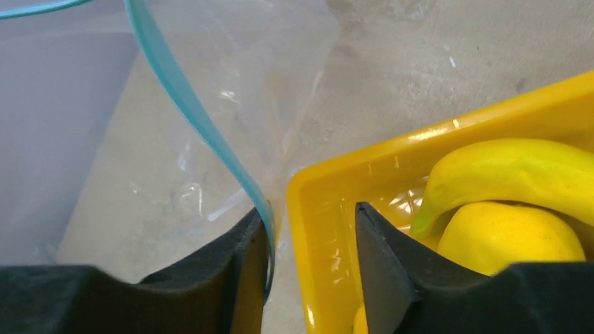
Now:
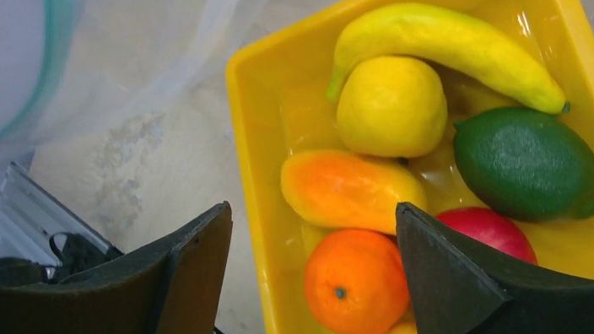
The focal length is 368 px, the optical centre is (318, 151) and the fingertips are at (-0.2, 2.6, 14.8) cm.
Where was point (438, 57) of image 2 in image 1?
[582, 217]
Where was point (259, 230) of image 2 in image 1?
out of view
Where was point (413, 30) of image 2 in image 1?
[546, 181]
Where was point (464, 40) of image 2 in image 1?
out of view
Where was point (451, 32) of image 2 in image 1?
out of view
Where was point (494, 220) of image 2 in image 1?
out of view
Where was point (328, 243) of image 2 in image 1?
out of view
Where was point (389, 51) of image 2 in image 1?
[510, 198]
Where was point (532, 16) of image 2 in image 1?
out of view
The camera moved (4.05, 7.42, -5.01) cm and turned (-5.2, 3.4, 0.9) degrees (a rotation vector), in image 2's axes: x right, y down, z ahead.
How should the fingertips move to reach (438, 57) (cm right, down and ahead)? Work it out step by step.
Match in image 1: (582, 217)
Lens distortion: small
Corrected for the turn = (582, 217) rotated by (5.2, -3.4, -0.9) degrees = (548, 177)
Parallax in y = 177 - 57 = 120 px
Pixels from centre = 177 - 151 = 26 px
Depth = (focal length * move down - pixels from centre * move ahead) / parallax = (368 * 7.42 - 26 * (-5.01)) / 120 = (2730.56 - (-130.26)) / 120 = 2860.82 / 120 = 23.8 cm
Right of the camera = (x - centre x) * depth / focal length = (438 - 318) * 23.8 / 368 = 7.8 cm
Down from the camera = (y - centre y) * depth / focal length = (57 - 151) * 23.8 / 368 = -6.1 cm
From the fingertips = (right, down, depth) - fingertips = (7.8, -6.1, 23.8) - (-0.2, 2.6, 14.8) = (8.0, -8.7, 9.0) cm
Would the fingertips close on that exact spot? no
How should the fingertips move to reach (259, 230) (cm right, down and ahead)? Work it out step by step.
Match in image 1: out of view, so can't triangulate
Estimated depth ~ 27.6 cm
Right of the camera = (x - centre x) * depth / focal length = (259 - 318) * 27.6 / 368 = -4.4 cm
Down from the camera = (y - centre y) * depth / focal length = (230 - 151) * 27.6 / 368 = 5.9 cm
From the fingertips = (right, down, depth) - fingertips = (-4.4, 5.9, 27.6) - (-0.2, 2.6, 14.8) = (-4.2, 3.3, 12.8) cm
Would the fingertips close on that exact spot? no
